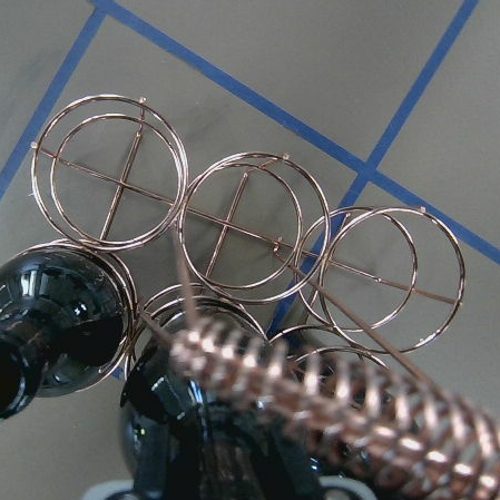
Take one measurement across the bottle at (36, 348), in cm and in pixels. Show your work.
Actual size ≈ 6.8 cm
Edge pixels: (5, 264), (54, 395)
Size in the image = √((54 − 5)² + (395 − 264)²) = 140 px
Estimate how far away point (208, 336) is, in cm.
13.3
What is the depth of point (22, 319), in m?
0.19
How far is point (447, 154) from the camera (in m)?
0.40
